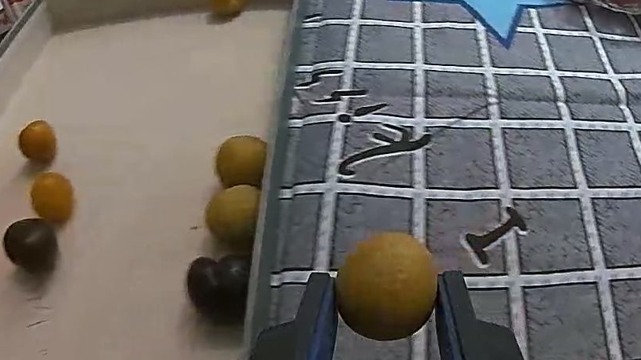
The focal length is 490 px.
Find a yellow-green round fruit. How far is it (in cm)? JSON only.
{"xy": [388, 278], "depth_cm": 10.8}
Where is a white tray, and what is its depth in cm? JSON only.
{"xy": [143, 83], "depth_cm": 25.9}
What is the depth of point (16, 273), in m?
0.177
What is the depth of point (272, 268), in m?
0.177
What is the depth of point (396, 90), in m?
0.255
